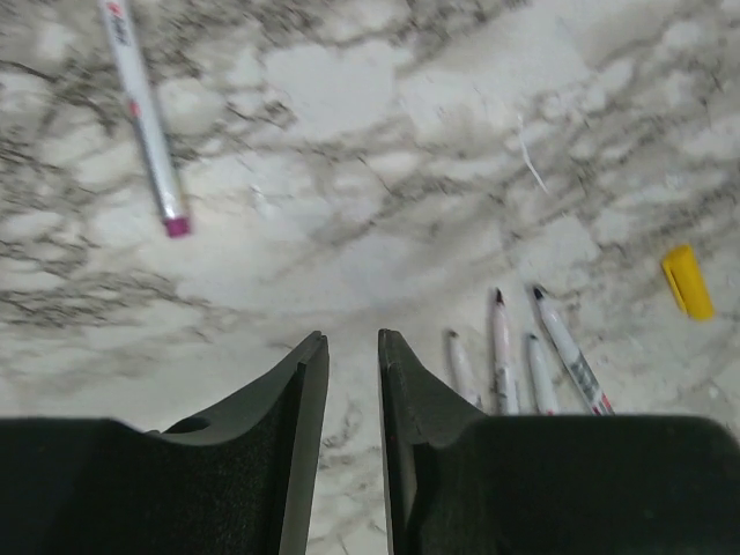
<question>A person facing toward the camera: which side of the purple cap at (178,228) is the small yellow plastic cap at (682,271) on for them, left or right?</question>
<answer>Left.</answer>
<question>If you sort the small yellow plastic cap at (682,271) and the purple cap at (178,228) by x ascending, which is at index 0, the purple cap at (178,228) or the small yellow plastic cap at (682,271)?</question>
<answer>The purple cap.</answer>
